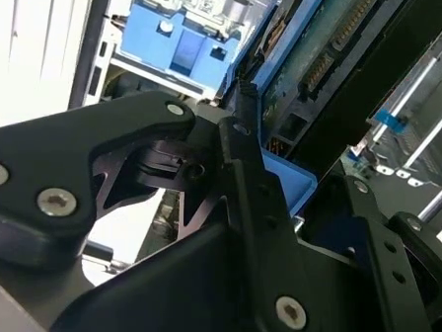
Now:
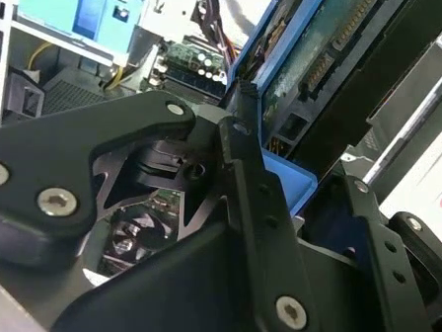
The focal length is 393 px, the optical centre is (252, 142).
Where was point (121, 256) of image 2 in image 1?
hidden
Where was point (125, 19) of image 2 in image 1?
[222, 58]
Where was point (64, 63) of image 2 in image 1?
[124, 86]
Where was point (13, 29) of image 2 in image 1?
[111, 65]
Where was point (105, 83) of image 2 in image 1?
hidden
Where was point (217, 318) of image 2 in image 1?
on the gripper
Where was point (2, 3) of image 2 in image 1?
[104, 42]
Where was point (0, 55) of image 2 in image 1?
[95, 89]
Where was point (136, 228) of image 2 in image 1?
hidden
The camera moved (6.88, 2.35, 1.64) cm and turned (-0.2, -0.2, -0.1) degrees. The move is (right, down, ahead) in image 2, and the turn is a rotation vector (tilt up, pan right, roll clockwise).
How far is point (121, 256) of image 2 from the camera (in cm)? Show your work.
In image 1: hidden, so can't triangulate
Estimated depth ≈ 46.8 cm
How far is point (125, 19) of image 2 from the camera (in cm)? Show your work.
In image 1: (222, 58)
Lens distortion: small
With the camera's turn undone = (222, 58) rotated by (0.2, 0.2, 0.1) degrees = (224, 57)
Disparity in x = 224 − 125 = 99 px
Pixels from centre = 224 − 252 = -28 px
Depth = (focal length × move right − pixels from centre × move ahead) ÷ disparity = (393 × 6.88 − (-28) × 1.64) ÷ 99 = (2703.84 − (-45.92)) ÷ 99 = 2749.76 ÷ 99 = 27.8 cm
